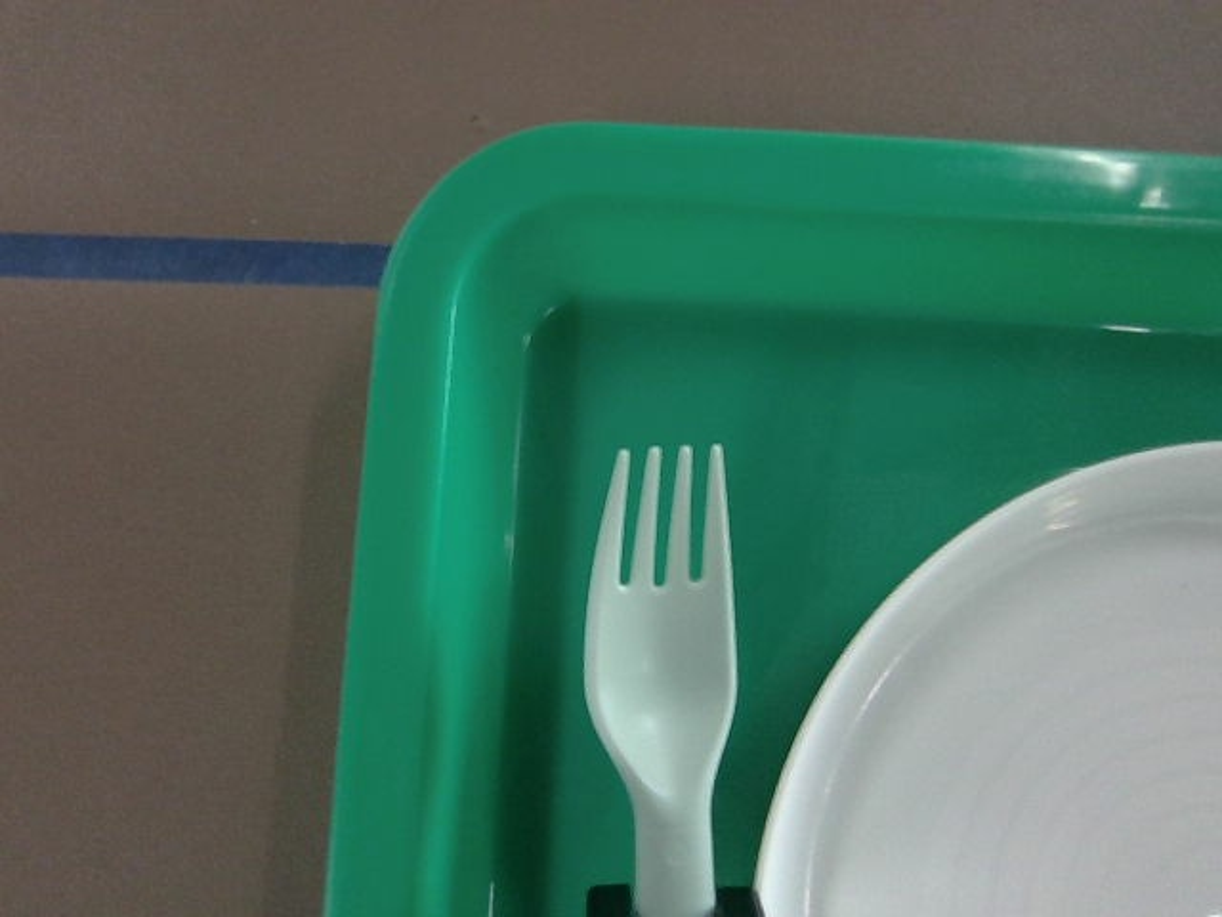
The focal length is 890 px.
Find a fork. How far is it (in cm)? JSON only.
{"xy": [663, 648], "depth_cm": 14.7}
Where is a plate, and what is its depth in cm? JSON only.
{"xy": [1011, 705], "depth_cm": 17.3}
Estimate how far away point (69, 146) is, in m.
0.19
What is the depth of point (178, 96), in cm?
19.5
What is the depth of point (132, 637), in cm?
18.2
